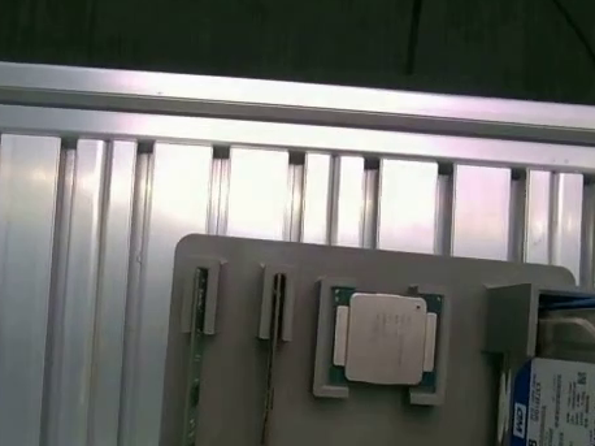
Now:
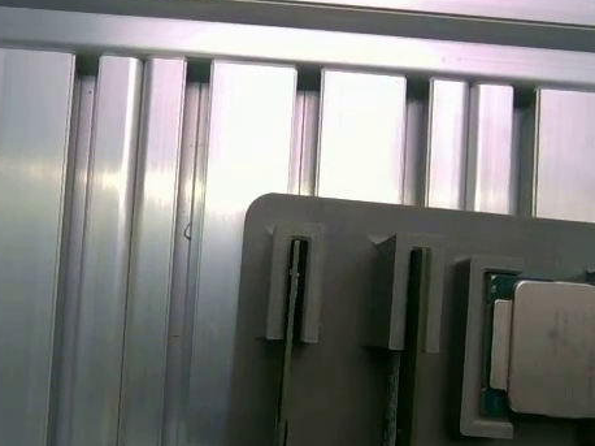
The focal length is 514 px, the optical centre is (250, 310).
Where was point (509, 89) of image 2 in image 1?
[361, 159]
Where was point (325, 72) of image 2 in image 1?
[232, 148]
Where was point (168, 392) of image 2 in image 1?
[124, 367]
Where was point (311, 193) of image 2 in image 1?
[222, 229]
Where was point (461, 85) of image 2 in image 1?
[328, 156]
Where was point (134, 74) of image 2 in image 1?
[101, 151]
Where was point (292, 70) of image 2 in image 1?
[209, 148]
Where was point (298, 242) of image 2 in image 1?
[200, 271]
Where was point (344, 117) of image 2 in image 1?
[245, 180]
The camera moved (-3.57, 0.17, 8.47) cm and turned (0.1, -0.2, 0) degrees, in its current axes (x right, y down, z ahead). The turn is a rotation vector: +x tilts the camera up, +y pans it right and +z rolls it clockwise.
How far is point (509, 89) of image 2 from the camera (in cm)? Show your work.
Same point in image 1: (361, 159)
Lens distortion: small
Corrected for the turn = (361, 159) rotated by (-0.1, 0.2, 0) degrees = (363, 160)
Shift in x = 363 - 509 = -146 px
Pixels from centre = 363 - 250 = 113 px
Depth = (focal length * move right - pixels from centre * move ahead) / shift = (514 * (-3.57) - 113 * 8.47) / (-146) = (-1834.98 - 957.11) / (-146) = -2792.09 / (-146) = 19.1 cm
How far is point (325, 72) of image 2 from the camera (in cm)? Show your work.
Same point in image 1: (232, 148)
Lens distortion: small
Corrected for the turn = (232, 148) rotated by (-0.1, 0.2, 0) degrees = (234, 149)
Shift in x = 234 - 325 = -91 px
Pixels from centre = 234 - 250 = -16 px
Depth = (focal length * move right - pixels from centre * move ahead) / shift = (514 * (-3.57) - (-16) * 8.47) / (-91) = (-1834.98 - (-135.52)) / (-91) = -1699.46 / (-91) = 18.7 cm
